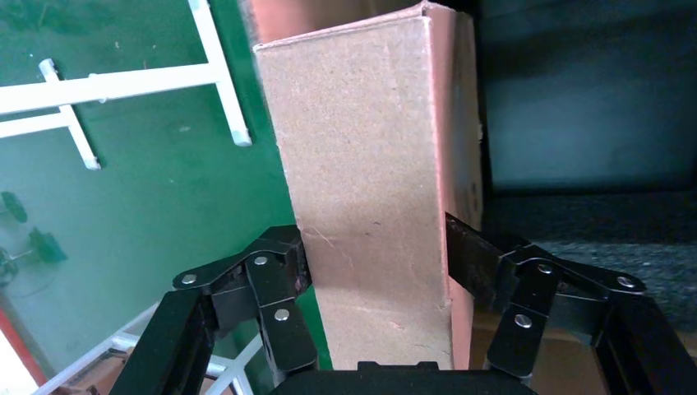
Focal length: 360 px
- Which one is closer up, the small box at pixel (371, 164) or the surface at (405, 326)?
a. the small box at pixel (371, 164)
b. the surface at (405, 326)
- a. the small box at pixel (371, 164)
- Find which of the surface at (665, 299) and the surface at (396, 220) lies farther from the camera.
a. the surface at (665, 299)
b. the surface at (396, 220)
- a. the surface at (665, 299)
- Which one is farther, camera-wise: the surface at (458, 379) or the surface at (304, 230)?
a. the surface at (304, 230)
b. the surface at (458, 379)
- a. the surface at (304, 230)
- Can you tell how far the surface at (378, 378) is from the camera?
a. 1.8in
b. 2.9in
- b. 2.9in
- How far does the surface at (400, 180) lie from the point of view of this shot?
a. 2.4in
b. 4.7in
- b. 4.7in
